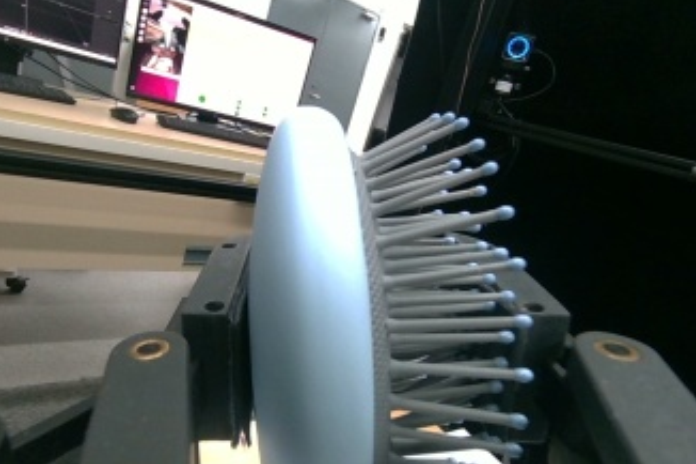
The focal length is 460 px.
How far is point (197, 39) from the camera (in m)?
1.508
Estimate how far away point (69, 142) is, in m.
1.094
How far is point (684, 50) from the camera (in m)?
1.015
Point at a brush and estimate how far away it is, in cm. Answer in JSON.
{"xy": [364, 319], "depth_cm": 7.1}
